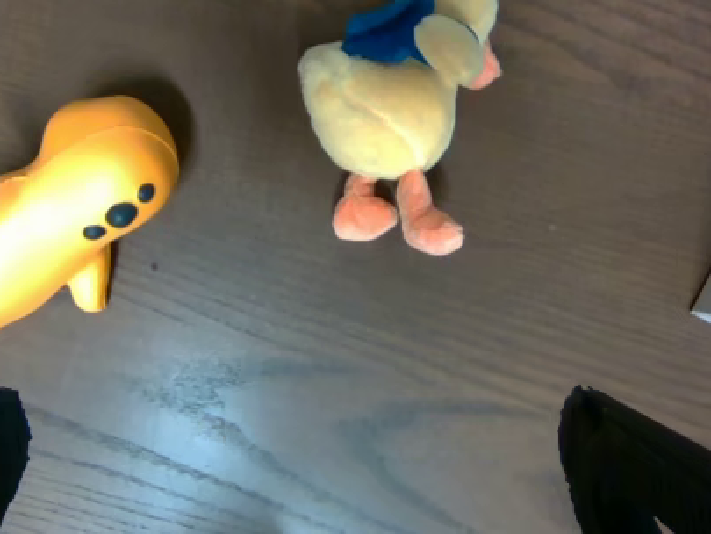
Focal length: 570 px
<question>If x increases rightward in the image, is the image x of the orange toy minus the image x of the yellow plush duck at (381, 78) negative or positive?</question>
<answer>negative</answer>
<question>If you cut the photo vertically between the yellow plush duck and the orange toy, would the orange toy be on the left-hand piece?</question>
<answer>yes</answer>
